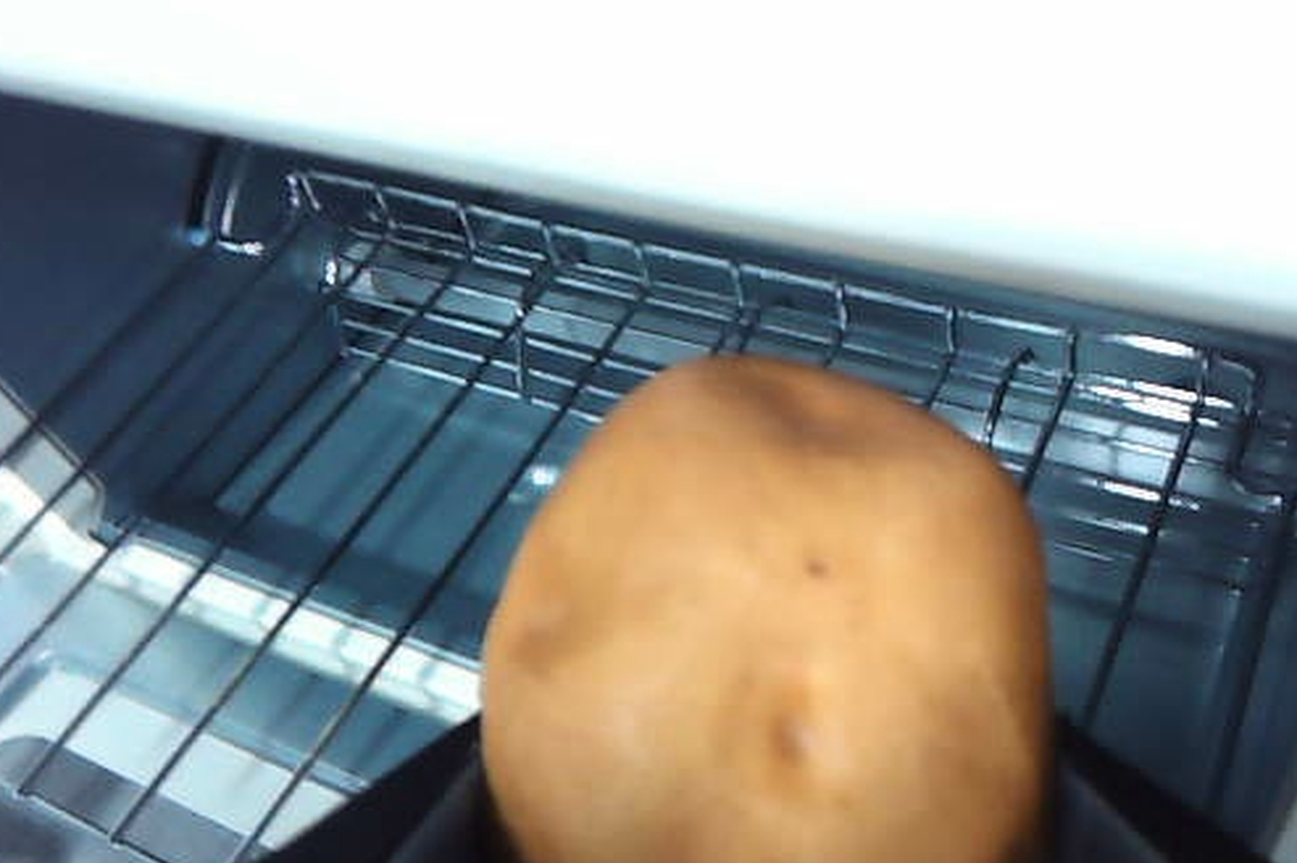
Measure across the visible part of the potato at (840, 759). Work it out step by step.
Real span ≈ 5.2 cm
Edges: (484, 747), (1047, 766)
Apparent span = √((1047 − 484)² + (766 − 747)²) = 563 px
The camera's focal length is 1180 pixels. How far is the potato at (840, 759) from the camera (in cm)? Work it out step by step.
Depth = focal length × real span ÷ apparent span = 1180 × 5.2 ÷ 563 = 10.9 cm
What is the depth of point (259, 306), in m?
0.319
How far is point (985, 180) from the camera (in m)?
0.081
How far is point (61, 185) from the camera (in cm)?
26.4
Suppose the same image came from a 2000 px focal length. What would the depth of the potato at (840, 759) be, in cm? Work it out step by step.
Depth = focal length × real span ÷ apparent span = 2000 × 5.2 ÷ 563 = 18.5 cm
